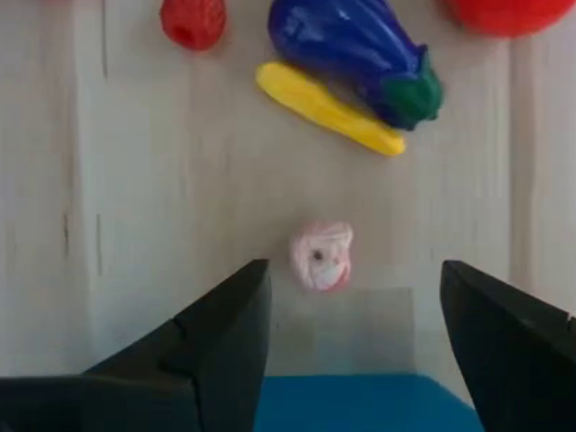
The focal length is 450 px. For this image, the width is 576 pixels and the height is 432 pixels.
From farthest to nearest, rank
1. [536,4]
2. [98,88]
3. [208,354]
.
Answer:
[98,88] → [536,4] → [208,354]

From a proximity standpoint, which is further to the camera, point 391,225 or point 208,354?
point 391,225

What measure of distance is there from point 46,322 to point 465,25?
0.21 metres

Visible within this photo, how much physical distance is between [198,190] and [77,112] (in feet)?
0.18

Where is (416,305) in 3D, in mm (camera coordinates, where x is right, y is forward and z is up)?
(55, 193, -39)

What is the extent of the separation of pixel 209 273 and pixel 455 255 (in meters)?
0.10

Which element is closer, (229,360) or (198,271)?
(229,360)

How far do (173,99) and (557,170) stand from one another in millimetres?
165

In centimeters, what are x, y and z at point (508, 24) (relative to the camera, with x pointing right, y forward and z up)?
(8.2, 16.0, 7.1)

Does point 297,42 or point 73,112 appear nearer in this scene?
point 297,42

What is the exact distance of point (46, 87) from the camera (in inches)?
7.13

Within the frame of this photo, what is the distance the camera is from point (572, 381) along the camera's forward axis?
0.200 ft

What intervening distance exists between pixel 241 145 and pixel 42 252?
0.293 ft

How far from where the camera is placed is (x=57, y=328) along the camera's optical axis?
0.19 metres

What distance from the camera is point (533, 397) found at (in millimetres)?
71

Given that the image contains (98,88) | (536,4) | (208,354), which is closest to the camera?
(208,354)

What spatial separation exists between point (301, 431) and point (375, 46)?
0.431 feet

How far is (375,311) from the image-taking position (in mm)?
193

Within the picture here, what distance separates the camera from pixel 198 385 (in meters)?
0.06

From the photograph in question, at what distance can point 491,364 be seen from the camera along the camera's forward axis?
0.275ft

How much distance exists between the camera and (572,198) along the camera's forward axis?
0.625 feet

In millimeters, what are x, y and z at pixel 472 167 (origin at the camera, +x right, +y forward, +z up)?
(79, 188, 21)

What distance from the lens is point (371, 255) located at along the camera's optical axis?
19.1cm
